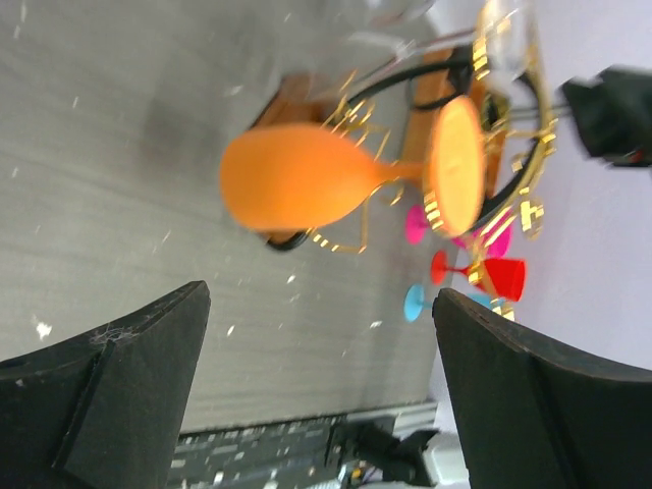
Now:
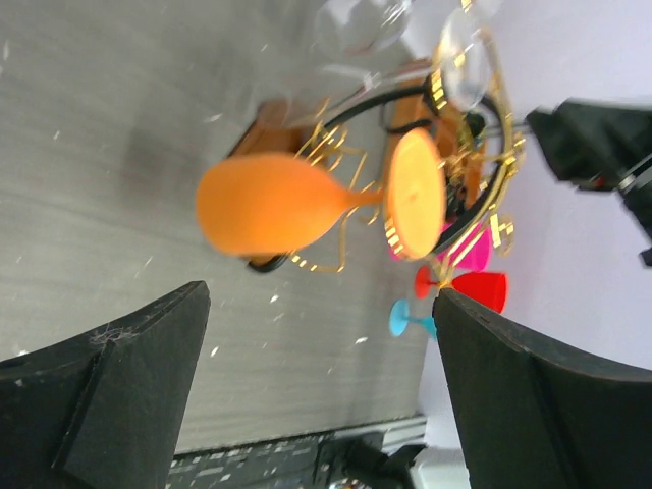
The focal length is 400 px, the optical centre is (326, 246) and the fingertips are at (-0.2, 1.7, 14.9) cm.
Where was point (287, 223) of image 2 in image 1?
[316, 197]
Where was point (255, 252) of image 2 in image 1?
[279, 227]
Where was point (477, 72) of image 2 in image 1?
[520, 41]
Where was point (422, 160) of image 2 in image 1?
[464, 131]
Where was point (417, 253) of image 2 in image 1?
[456, 229]
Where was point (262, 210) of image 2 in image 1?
[290, 182]
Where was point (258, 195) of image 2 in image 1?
[286, 165]
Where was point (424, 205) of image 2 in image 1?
[464, 179]
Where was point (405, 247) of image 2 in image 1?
[446, 222]
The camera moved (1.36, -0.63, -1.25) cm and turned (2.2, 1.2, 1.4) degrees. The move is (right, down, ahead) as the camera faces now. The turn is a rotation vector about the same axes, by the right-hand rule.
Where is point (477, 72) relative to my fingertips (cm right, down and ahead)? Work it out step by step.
Same point in image 1: (520, 41)
Lens distortion: small
Without the rotation = (520, 41) rotated by (-2.2, -1.2, -1.4) degrees = (502, 57)
Parallax in x = 502 - 477 = 25 px
Pixels from centre = 502 - 326 = 176 px
Depth = (focal length · move right - pixels from centre · move ahead) / parallax = (400 · 1.36 - 176 · (-1.25)) / 25 = (544 - (-220)) / 25 = 764 / 25 = 30.6 cm
Right of the camera ≈ 11.7 cm
Down from the camera ≈ -13.4 cm
Offset = (right, down, depth) - fingertips = (11.7, -13.4, 30.6) - (-0.2, 1.7, 14.9) = (11.9, -15.1, 15.7) cm
If I closed now, would that point be between the fingertips? no
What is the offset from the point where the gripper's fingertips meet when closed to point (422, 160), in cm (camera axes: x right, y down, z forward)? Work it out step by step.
Same point in image 1: (464, 131)
Lens distortion: small
Without the rotation = (464, 131) rotated by (-2.2, -1.2, -1.4) degrees = (451, 145)
Parallax in x = 451 - 422 = 29 px
Pixels from centre = 451 - 326 = 125 px
Depth = (focal length · move right - pixels from centre · move ahead) / parallax = (400 · 1.36 - 125 · (-1.25)) / 29 = (544 - (-156.25)) / 29 = 700.25 / 29 = 24.1 cm
Right of the camera = (x - centre x) · depth / focal length = (422 - 326) · 24.1 / 400 = 5.8 cm
Down from the camera = (y - centre y) · depth / focal length = (160 - 246) · 24.1 / 400 = -5.2 cm
Offset = (right, down, depth) - fingertips = (5.8, -5.2, 24.1) - (-0.2, 1.7, 14.9) = (6.0, -6.9, 9.2) cm
If I closed now, would that point be between the fingertips? no
